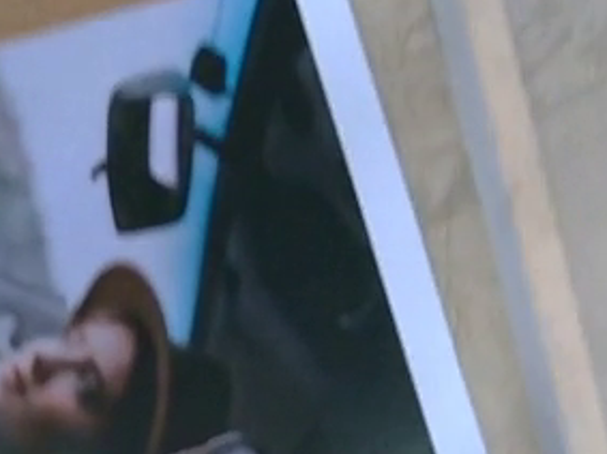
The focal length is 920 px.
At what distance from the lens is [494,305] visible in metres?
0.338

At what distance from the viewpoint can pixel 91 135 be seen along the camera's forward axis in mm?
310

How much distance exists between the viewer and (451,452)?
1.058 feet

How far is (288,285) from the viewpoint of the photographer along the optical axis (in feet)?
1.043

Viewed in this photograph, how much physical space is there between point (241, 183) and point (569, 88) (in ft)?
0.413

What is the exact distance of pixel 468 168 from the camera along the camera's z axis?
1.131ft

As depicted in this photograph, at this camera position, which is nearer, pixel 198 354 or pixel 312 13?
pixel 198 354

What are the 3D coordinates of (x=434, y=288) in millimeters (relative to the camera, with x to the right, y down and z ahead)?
(44, 22, 334)

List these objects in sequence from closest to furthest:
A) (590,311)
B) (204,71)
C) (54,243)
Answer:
(54,243) < (204,71) < (590,311)

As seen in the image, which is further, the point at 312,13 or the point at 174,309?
the point at 312,13

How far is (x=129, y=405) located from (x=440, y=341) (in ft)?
0.361

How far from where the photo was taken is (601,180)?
0.356m

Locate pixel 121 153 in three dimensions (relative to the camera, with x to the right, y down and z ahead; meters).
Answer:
(-0.062, -0.025, 0.312)

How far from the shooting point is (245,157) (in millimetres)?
322

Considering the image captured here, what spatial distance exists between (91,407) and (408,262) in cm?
12.1

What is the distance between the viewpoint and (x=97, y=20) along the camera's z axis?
12.51 inches

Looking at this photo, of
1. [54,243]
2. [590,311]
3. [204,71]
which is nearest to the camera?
[54,243]

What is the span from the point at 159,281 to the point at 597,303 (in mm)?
156

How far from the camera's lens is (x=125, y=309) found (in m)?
0.303

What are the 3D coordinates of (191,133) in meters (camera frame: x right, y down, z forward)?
(-0.039, -0.031, 0.319)

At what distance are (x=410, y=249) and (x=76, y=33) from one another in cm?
13.7

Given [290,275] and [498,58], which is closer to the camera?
[290,275]
